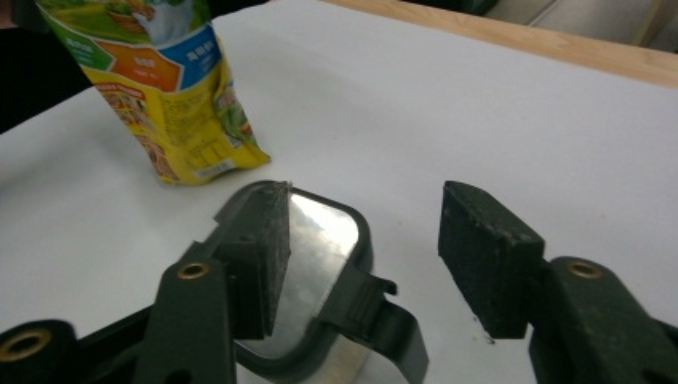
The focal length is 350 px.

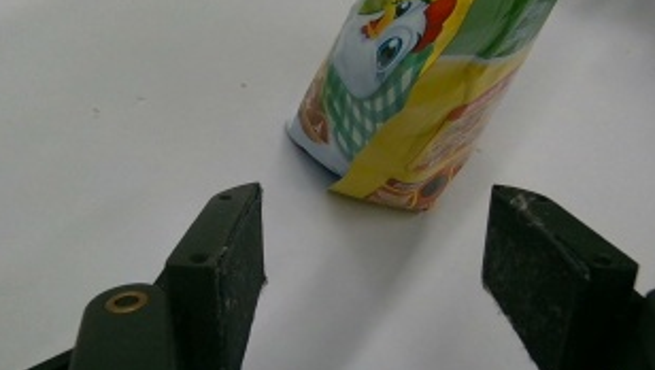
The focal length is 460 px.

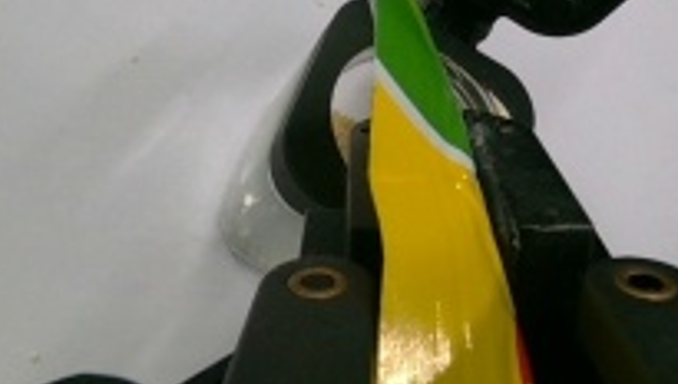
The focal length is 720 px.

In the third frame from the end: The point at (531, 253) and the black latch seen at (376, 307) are 68 mm apart.
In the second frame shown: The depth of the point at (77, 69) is 194 mm.
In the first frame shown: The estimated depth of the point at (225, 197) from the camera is 292 mm.
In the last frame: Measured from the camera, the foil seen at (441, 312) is 81 mm away.
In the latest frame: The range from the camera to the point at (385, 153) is 100 mm.
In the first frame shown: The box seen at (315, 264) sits 140 mm from the camera.
